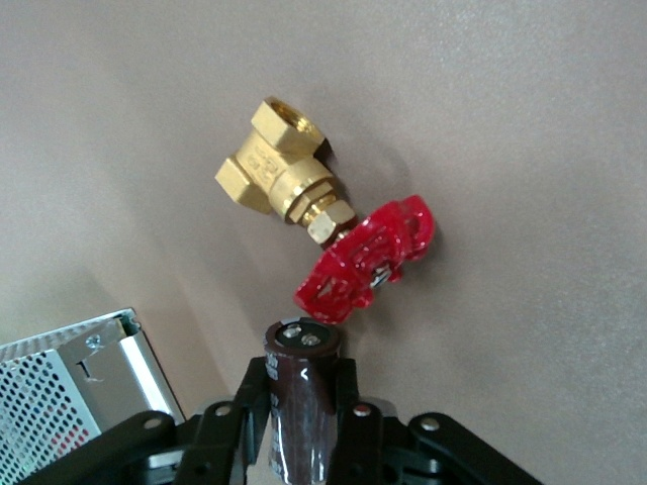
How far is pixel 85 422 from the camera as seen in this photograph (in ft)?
0.594

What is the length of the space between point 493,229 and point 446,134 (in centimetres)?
3.6

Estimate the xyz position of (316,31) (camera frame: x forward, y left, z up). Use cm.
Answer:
(13.5, 0.3, 7.5)

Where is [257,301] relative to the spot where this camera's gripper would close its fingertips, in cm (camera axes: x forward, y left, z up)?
(1.2, 2.1, 3.8)

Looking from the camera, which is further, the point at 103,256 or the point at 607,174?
the point at 103,256

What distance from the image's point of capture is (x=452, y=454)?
9.7cm

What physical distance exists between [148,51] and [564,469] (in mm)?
235

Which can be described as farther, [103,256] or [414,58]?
[103,256]

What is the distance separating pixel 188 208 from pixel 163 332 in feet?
0.232

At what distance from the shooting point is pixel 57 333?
21.4 centimetres

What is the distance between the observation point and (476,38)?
0.395ft

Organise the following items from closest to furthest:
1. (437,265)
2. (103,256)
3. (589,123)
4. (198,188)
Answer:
(589,123)
(437,265)
(198,188)
(103,256)

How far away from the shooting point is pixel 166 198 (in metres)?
0.176

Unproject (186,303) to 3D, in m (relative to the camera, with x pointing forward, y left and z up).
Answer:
(0.190, 0.068, -0.028)

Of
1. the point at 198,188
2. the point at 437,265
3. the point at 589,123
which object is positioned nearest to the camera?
the point at 589,123

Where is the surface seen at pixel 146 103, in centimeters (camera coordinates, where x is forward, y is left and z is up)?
(16.6, 7.7, 6.1)

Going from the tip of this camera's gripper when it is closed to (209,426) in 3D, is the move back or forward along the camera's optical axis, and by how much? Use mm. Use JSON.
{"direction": "back", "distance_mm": 56}

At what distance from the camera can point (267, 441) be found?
199mm

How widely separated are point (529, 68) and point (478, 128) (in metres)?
0.022

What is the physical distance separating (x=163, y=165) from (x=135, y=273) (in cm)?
6.0

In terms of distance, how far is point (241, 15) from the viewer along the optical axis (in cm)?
14.2

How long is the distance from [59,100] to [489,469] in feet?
0.727

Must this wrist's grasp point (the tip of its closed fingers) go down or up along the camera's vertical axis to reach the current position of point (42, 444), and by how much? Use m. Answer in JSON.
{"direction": "down", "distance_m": 0.039}

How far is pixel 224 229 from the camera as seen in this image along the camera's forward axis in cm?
17.1

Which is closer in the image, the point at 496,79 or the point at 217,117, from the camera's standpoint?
the point at 496,79

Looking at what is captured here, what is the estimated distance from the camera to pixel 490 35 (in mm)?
119

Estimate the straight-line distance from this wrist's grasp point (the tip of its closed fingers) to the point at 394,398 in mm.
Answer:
40
